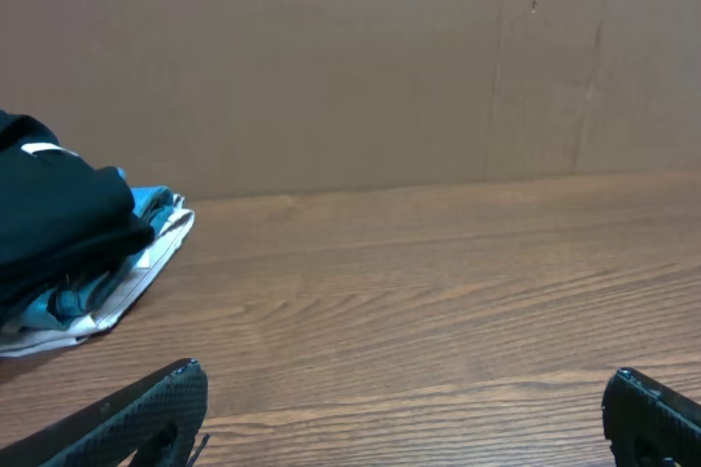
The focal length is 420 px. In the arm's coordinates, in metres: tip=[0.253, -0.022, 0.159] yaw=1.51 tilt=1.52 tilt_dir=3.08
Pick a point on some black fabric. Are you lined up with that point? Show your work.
Black fabric: pixel (65, 222)
Where the gripper would land if lowered straight down: below the picture
Gap right in the picture ≈ -0.253 m
Gap up in the picture ≈ 0.207 m
Picture right, in the arm's axes = (cos(yaw), sin(yaw)) = (cos(1.51), sin(1.51)) = (0.061, 0.998)
Picture up, in the arm's axes = (-sin(yaw), cos(yaw)) = (-0.998, 0.061)
Move = gap right × picture right + gap up × picture up = -0.253 × (0.061, 0.998) + 0.207 × (-0.998, 0.061) = (-0.222, -0.240) m
Goal = tip + move = (0.253, -0.022) + (-0.222, -0.240) = (0.031, -0.262) m
Length of the move = √((-0.222)² + (-0.240)²) = 0.327 m
Lined up (within 0.02 m)? 0.327 ≥ 0.02, so no
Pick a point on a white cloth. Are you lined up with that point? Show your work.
White cloth: pixel (27, 343)
Where the gripper would land if lowered straight down: below the picture
Gap right in the picture ≈ -0.299 m
Gap up in the picture ≈ 0.179 m
Picture right, in the arm's axes = (cos(yaw), sin(yaw)) = (cos(1.51), sin(1.51)) = (0.061, 0.998)
Picture up, in the arm's axes = (-sin(yaw), cos(yaw)) = (-0.998, 0.061)
Move = gap right × picture right + gap up × picture up = -0.299 × (0.061, 0.998) + 0.179 × (-0.998, 0.061) = (-0.197, -0.287) m
Goal = tip + move = (0.253, -0.022) + (-0.197, -0.287) = (0.056, -0.309) m
Length of the move = √((-0.197)² + (-0.287)²) = 0.348 m
Lined up (within 0.02 m)? 0.348 ≥ 0.02, so no
